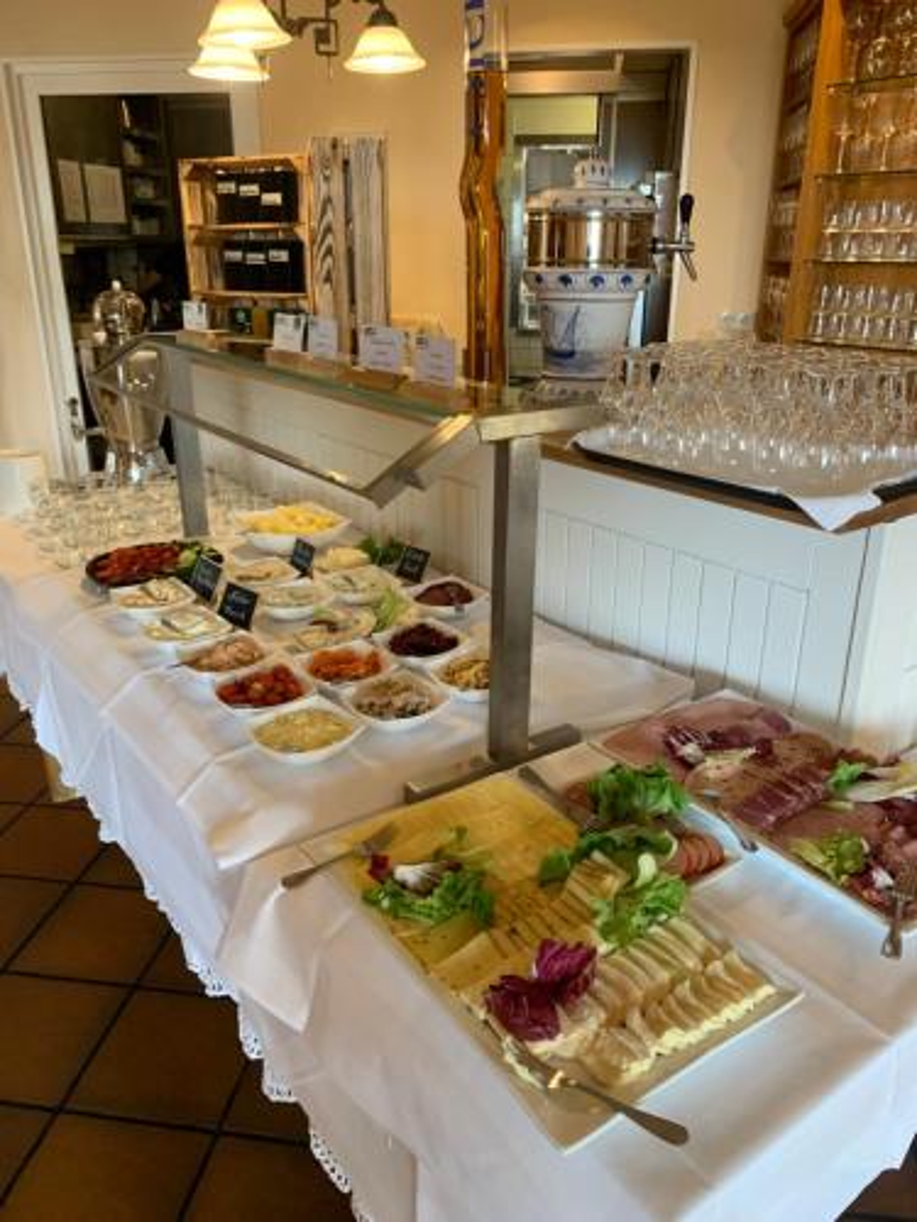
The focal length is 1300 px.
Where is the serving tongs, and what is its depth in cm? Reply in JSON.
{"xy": [568, 1081], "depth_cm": 106.6}
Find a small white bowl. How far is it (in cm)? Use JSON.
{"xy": [309, 753], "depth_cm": 149.3}
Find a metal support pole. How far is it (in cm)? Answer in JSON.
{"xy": [512, 595], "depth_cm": 143.0}
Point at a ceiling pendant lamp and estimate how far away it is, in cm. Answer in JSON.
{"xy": [228, 64], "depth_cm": 269.7}
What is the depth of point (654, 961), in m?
1.163
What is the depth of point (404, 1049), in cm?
115.0
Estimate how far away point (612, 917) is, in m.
1.191
